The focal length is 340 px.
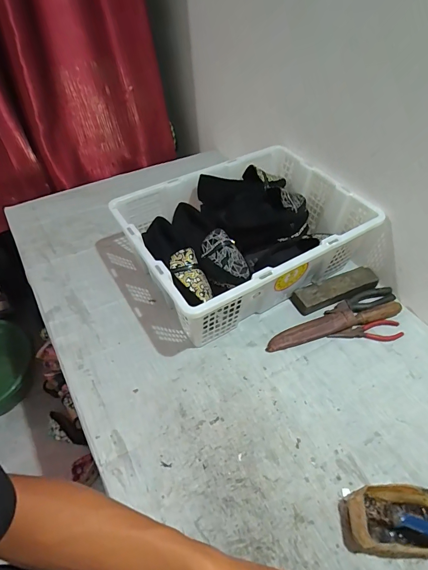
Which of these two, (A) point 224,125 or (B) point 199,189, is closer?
(B) point 199,189

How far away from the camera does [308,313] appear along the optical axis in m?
0.738

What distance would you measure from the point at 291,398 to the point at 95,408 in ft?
1.131

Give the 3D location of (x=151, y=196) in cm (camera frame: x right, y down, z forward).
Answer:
(-14.0, -19.8, 76.8)

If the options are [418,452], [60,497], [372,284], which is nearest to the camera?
[60,497]

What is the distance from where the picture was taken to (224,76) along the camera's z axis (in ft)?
3.402

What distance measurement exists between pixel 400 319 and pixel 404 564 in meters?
0.424

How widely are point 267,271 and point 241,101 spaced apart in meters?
0.764

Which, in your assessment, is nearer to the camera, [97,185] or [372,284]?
[372,284]

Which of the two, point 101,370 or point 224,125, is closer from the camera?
point 101,370

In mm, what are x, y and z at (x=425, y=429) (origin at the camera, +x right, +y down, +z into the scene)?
(358, 245, 584)

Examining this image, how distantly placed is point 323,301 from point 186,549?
530 mm

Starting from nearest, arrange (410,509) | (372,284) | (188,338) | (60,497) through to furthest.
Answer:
1. (60,497)
2. (410,509)
3. (188,338)
4. (372,284)

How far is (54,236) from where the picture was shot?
2.854 feet

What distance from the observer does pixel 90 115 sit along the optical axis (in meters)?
1.051

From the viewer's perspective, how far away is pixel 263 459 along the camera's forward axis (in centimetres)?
55.3

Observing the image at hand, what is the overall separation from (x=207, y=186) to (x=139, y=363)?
1.357 ft

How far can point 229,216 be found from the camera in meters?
0.764

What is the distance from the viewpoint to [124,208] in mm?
722

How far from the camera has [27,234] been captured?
2.889ft

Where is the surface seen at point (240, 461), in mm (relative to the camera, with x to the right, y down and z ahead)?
(42, 283, 551)

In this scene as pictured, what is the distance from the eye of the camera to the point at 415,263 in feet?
2.318

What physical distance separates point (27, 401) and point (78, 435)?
264 mm
